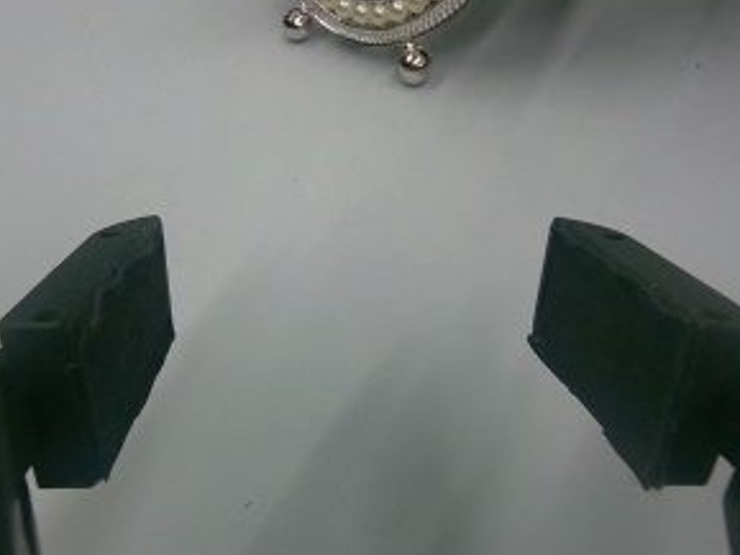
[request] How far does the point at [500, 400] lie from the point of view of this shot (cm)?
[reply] 13.6 centimeters
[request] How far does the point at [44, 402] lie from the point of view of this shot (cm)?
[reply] 7.0 centimeters
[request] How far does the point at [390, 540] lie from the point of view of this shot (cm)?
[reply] 12.0 centimeters
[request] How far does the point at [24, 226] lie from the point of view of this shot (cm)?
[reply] 18.1 centimeters
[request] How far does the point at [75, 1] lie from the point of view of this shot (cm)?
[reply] 26.1 centimeters
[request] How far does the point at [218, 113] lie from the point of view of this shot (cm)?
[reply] 20.4 centimeters
